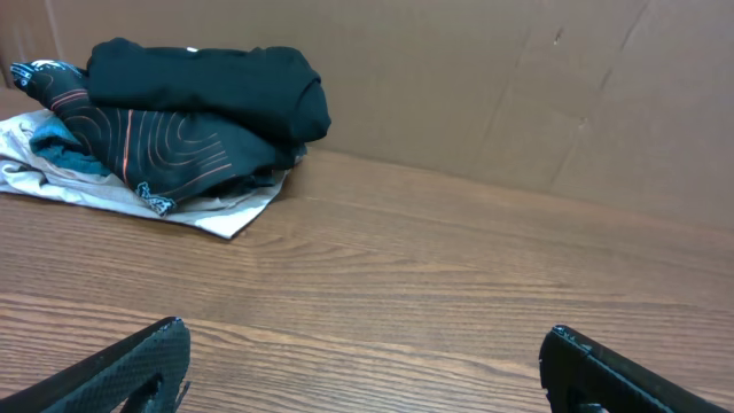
Input: How far is the cloth near (256,86) from the end effector fingertips in millimeters?
Output: 349 mm from the fingertips.
Input: How far is the blue fabric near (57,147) from the end effector fingertips in millimeters?
Output: 396 mm from the fingertips.
